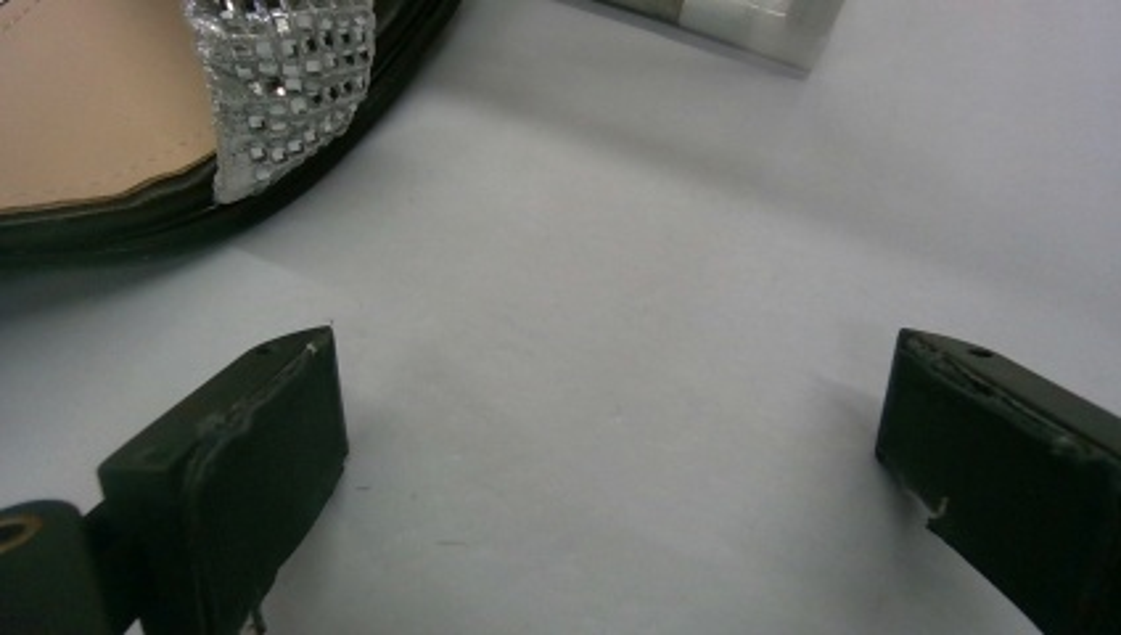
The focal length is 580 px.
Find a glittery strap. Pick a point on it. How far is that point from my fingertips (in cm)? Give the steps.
Where the fingertips would meet: at (605, 350), depth ≈ 11.2 cm
Glittery strap: at (286, 48), depth ≈ 9.3 cm
Ahead = object depth - fingertip depth = 9.3 - 11.2 = -1.9 cm
Right of the fingertips ≈ -5.3 cm
Down from the fingertips ≈ -5.0 cm
Distance = sqrt(ahead^2 + right^2 + down^2) = sqrt((-1.9)^2 + (-5.3)^2 + (-5.0)^2) = 7.5 cm
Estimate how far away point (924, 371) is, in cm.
7.8
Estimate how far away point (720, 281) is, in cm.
11.8
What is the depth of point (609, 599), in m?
0.091
